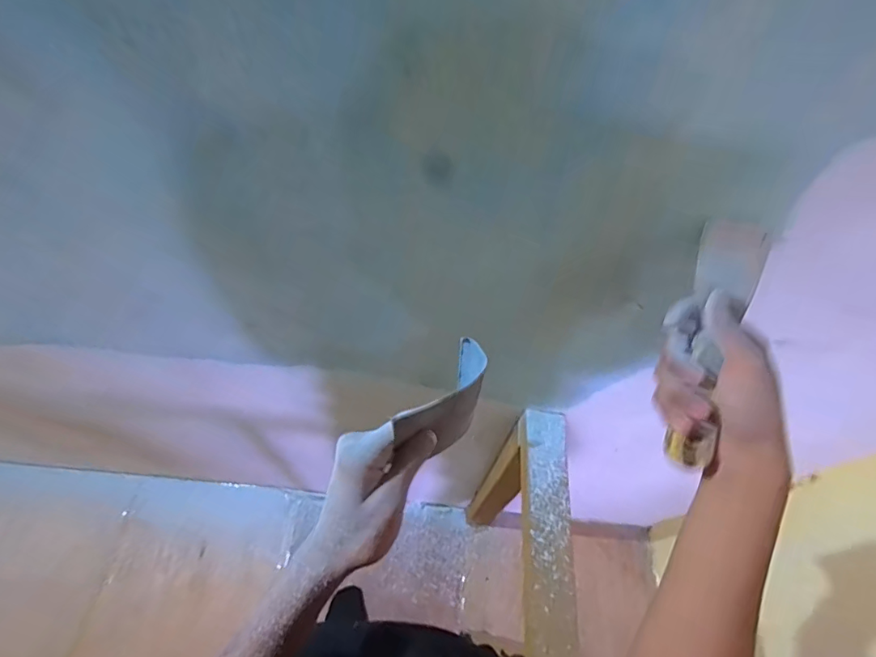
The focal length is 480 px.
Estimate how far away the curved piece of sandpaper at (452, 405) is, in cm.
38.1
